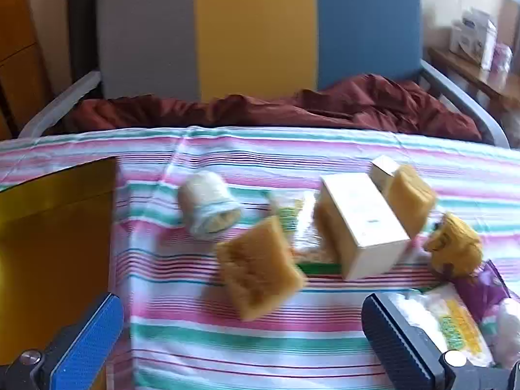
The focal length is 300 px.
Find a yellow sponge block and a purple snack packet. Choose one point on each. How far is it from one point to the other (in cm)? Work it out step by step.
Yellow sponge block: pixel (260, 274), depth ~ 23.0 cm
Purple snack packet: pixel (482, 289), depth ~ 20.6 cm
Gap in the image plane ~ 21.2 cm
Depth gap = 23.0 - 20.6 = 2.4 cm
Total distance = sqrt(gap in the image plane**2 + depth gap**2) = sqrt(21.2**2 + 2.4**2) = 21.3 cm
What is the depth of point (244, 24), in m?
0.810
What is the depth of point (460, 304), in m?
0.209
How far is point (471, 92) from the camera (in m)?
0.767
